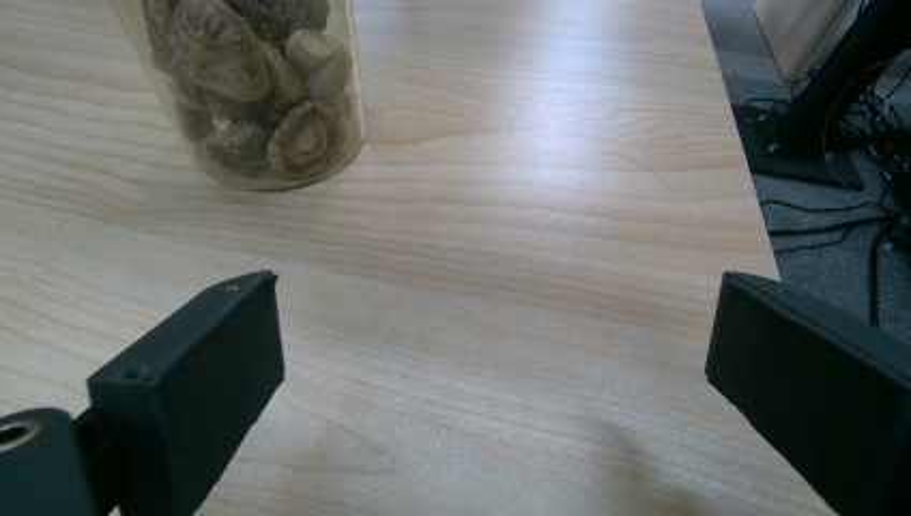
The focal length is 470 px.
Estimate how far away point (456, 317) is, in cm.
13.2
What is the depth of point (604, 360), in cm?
12.6
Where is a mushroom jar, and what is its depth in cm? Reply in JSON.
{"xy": [248, 59], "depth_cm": 12.4}
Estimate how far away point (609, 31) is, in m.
0.243
